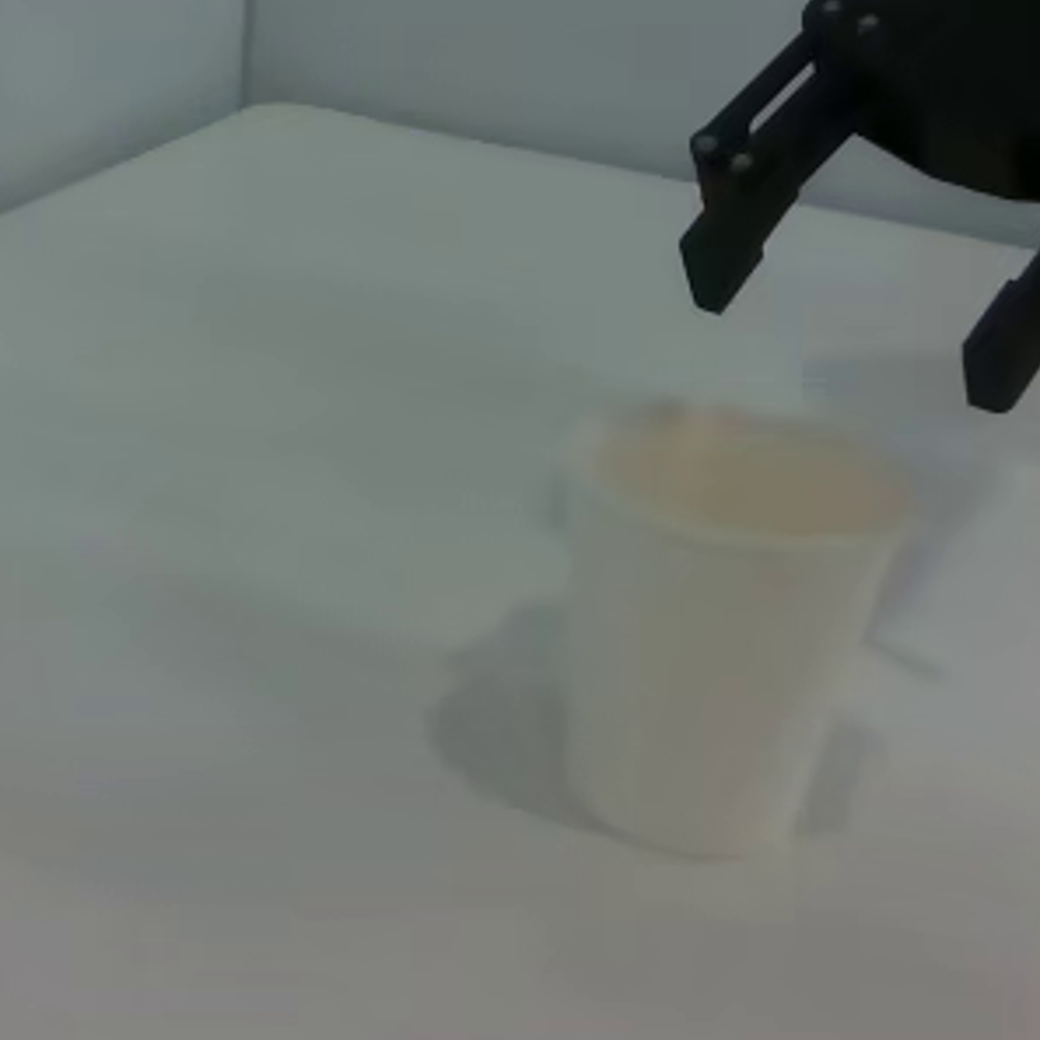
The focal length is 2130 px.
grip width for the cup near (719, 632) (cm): 6.5
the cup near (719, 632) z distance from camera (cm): 43.6
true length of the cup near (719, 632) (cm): 9.9
